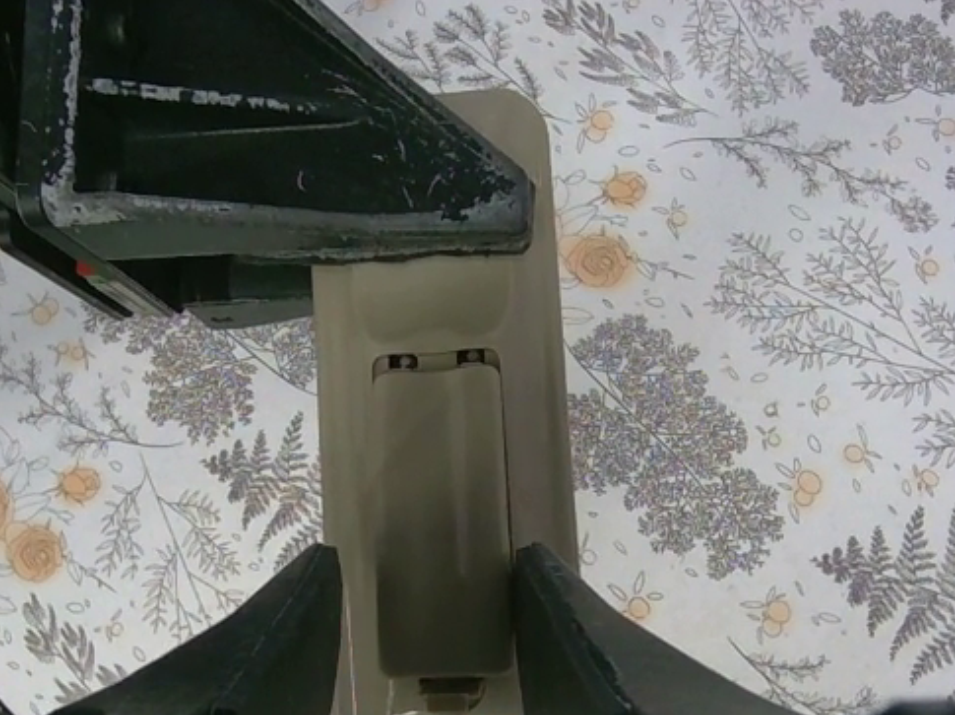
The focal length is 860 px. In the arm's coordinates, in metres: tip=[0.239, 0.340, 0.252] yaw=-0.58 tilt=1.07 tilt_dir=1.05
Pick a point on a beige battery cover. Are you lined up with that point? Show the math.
Beige battery cover: pixel (442, 355)
Going straight down, the gripper lands at: (425, 563)
Gap right in the image ≈ 0.003 m
Gap up in the image ≈ 0.039 m
Image right, in the arm's axes = (cos(yaw), sin(yaw)) = (cos(-0.58), sin(-0.58)) = (0.836, -0.548)
Image up, in the arm's axes = (-sin(yaw), cos(yaw)) = (0.548, 0.836)
Move = gap right × image right + gap up × image up = 0.003 × (0.836, -0.548) + 0.039 × (0.548, 0.836) = (0.024, 0.031) m
Goal = tip + move = (0.239, 0.340) + (0.024, 0.031) = (0.263, 0.371) m
Distance to move = √(0.024² + 0.031²) = 0.039 m
Lined up (within 0.02 m)? 0.039 ≥ 0.02, so no
